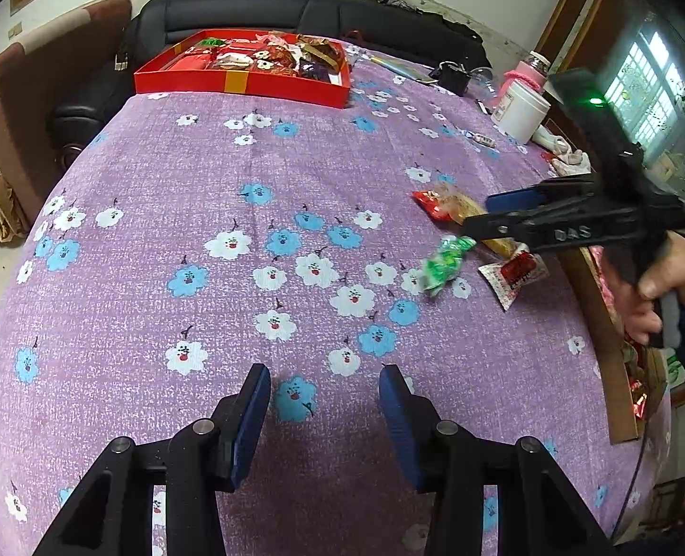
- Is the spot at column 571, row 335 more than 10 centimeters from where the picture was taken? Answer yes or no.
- Yes.
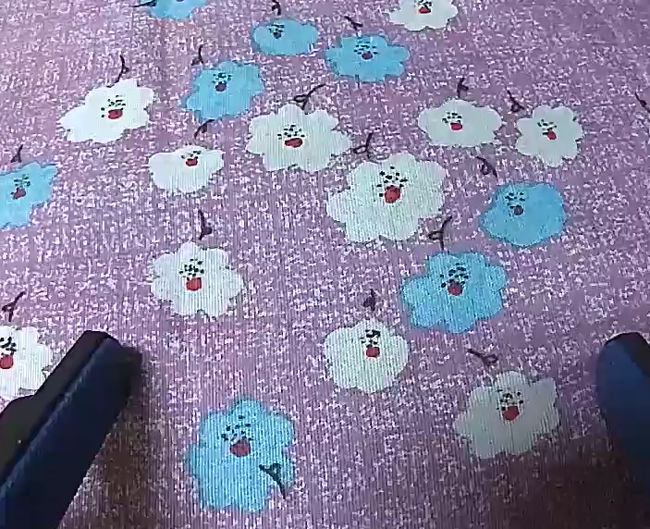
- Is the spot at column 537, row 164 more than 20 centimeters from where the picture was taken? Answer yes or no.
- No.
